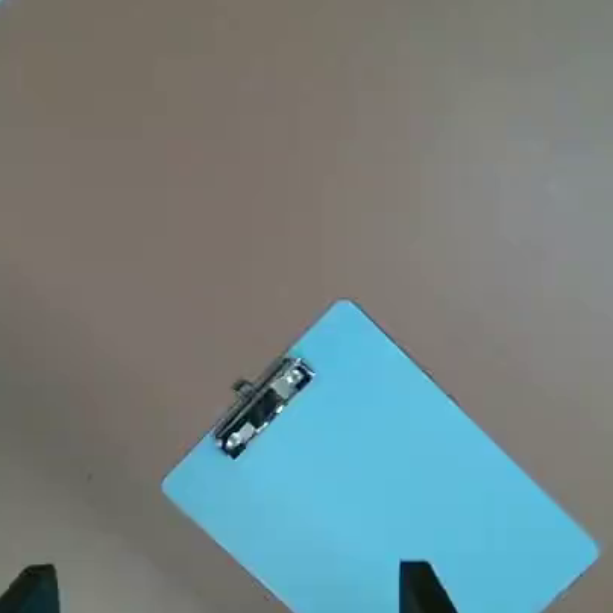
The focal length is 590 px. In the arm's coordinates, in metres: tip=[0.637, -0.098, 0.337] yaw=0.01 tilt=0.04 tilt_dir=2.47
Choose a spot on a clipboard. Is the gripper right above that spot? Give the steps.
Clipboard: pixel (401, 480)
Spot straight below the gripper: (271, 392)
Offset right in the image ≈ 0.107 m
Offset up in the image ≈ -0.075 m
Image right, in the arm's axes = (cos(yaw), sin(yaw)) = (cos(0.01), sin(0.01)) = (1.000, 0.010)
Image up, in the arm's axes = (-sin(yaw), cos(yaw)) = (-0.010, 1.000)
Move = offset right · image right + offset up · image up = 0.107 · (1.000, 0.010) + (-0.075) · (-0.010, 1.000) = (0.108, -0.074) m
New position = tip + move = (0.637, -0.098) + (0.108, -0.074) = (0.745, -0.172) m
Length of the move = √(0.108² + (-0.074)²) = 0.131 m
Lined up (within 0.02 m)? 0.131 ≥ 0.02, so no
